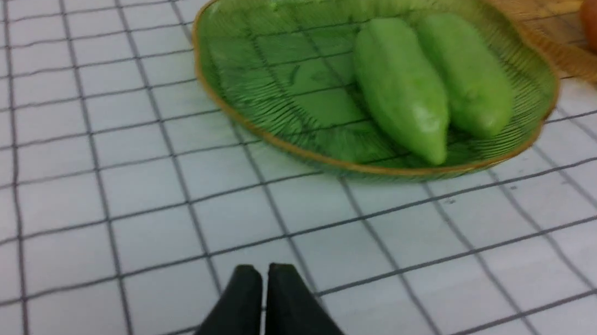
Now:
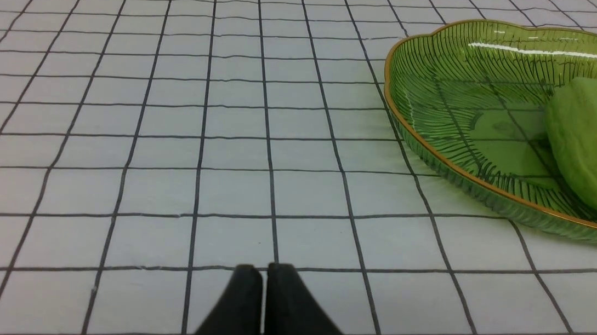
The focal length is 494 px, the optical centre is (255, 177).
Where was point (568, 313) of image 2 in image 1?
[393, 251]
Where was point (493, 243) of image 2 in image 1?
[322, 196]
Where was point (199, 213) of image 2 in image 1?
[24, 235]
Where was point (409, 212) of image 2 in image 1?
[243, 185]
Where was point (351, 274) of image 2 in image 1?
[195, 262]
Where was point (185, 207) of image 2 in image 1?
[7, 231]
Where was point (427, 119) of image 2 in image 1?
[248, 81]
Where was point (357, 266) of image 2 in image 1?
[200, 252]
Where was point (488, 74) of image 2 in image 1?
[299, 21]
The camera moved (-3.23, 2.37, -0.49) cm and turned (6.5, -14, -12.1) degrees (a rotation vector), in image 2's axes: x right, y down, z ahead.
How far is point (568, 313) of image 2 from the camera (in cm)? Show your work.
Match in image 1: (393, 251)
Lens distortion: small
Without the rotation = (393, 251) rotated by (-6.5, 14, 12.1) degrees = (513, 366)
Parallax in x = 513 - 568 = -55 px
Pixels from centre = 513 - 255 = 258 px
Depth = (focal length * move right - pixels from centre * move ahead) / parallax = (494 * (-3.23) - 258 * (-0.49)) / (-55) = (-1595.62 - (-126.42)) / (-55) = -1469.2 / (-55) = 26.7 cm
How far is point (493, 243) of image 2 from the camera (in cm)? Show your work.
Match in image 1: (322, 196)
Lens distortion: small
Without the rotation = (322, 196) rotated by (-6.5, 14, 12.1) degrees = (440, 284)
Parallax in x = 440 - 493 = -53 px
Pixels from centre = 440 - 255 = 185 px
Depth = (focal length * move right - pixels from centre * move ahead) / parallax = (494 * (-3.23) - 185 * (-0.49)) / (-53) = (-1595.62 - (-90.65)) / (-53) = -1504.97 / (-53) = 28.4 cm
